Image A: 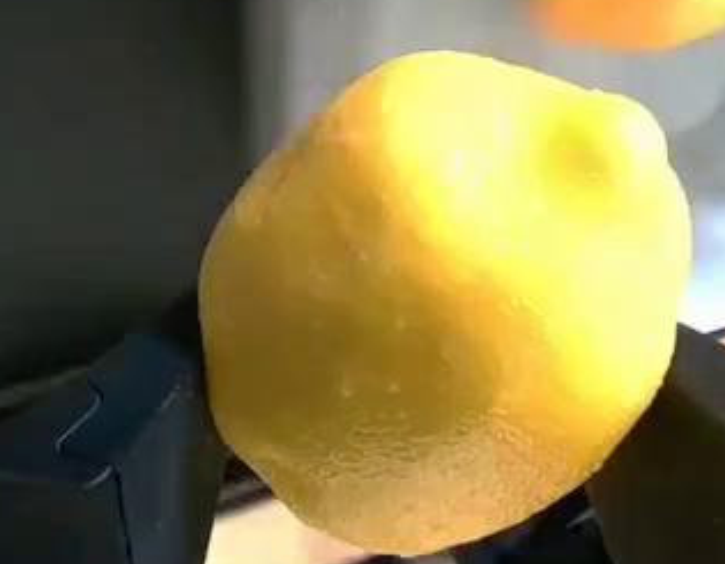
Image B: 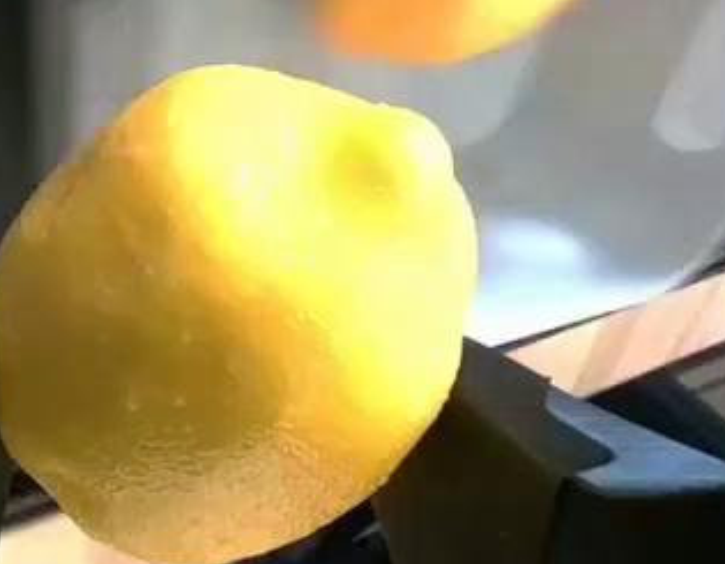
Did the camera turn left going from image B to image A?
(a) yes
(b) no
(a) yes
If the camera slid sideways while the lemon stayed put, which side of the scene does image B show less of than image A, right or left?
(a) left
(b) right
(a) left
